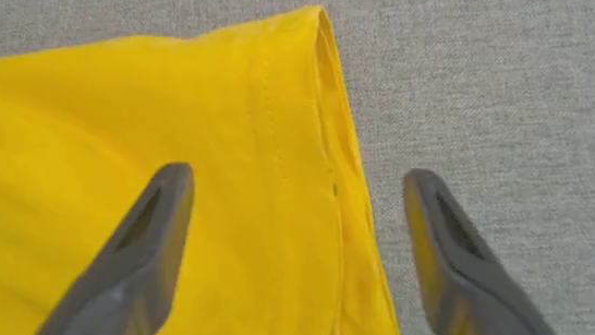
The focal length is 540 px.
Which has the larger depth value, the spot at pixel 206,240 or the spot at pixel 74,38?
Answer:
the spot at pixel 74,38
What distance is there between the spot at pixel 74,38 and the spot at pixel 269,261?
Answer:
roughly 109 mm
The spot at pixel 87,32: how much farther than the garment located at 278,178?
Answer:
roughly 48 mm
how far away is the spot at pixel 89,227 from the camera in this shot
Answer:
roughly 141 mm
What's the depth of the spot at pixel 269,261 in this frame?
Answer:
roughly 137 mm
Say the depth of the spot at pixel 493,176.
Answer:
roughly 152 mm
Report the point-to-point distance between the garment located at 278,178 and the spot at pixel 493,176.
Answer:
roughly 61 mm
